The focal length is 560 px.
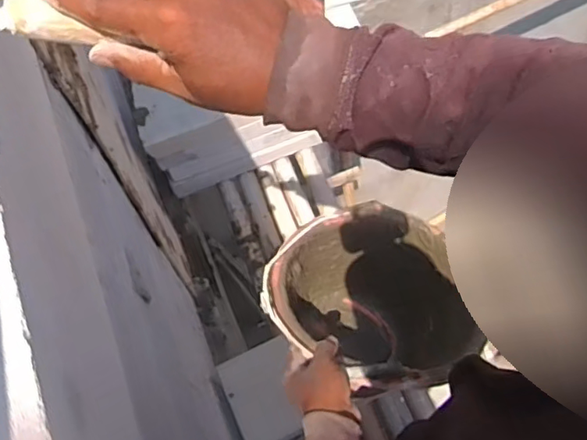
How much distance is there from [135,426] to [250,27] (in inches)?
12.77

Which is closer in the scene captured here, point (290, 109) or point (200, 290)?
point (290, 109)

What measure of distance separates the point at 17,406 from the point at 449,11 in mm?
2129

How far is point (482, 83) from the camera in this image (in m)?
0.322

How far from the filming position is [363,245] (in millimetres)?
884

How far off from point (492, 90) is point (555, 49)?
0.044 meters

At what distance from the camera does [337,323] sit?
36.35 inches

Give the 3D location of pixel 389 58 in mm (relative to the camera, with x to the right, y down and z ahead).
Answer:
(56, -95, 327)

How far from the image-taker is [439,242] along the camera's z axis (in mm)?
825

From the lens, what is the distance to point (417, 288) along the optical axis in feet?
2.847

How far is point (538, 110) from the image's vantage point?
1.071 feet

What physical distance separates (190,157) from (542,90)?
1226mm

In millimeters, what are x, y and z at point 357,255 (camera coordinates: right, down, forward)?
(100, 56, 882)

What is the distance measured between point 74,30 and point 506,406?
1.221ft

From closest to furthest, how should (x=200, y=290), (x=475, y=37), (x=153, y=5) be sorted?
1. (x=153, y=5)
2. (x=475, y=37)
3. (x=200, y=290)

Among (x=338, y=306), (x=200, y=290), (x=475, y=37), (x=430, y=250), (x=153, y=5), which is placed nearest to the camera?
(x=153, y=5)

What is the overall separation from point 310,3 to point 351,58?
111.2 centimetres

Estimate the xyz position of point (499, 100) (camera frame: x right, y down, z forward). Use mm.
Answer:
(119, -70, 325)

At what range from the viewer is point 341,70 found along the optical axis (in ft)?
1.054

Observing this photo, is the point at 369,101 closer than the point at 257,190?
Yes

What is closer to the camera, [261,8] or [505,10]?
[261,8]

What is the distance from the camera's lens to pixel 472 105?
1.071 ft

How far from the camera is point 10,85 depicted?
44.9cm
